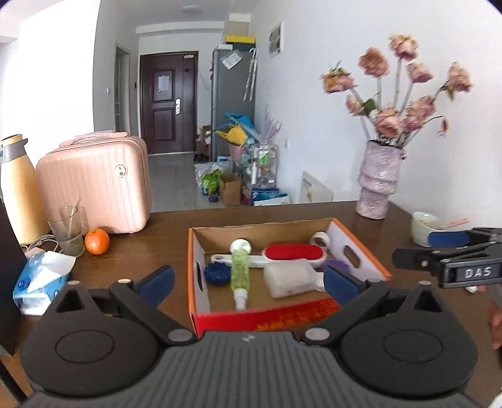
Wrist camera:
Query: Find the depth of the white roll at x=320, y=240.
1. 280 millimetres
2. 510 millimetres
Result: 2
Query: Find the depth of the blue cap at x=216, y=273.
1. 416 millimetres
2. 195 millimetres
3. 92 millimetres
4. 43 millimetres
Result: 1
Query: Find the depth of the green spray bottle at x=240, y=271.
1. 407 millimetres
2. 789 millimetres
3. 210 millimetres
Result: 1
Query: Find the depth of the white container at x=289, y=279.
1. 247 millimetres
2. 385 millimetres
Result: 2
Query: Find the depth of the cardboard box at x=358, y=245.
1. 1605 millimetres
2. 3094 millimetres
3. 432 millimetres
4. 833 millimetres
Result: 3
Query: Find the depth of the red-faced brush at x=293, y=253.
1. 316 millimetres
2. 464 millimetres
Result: 2
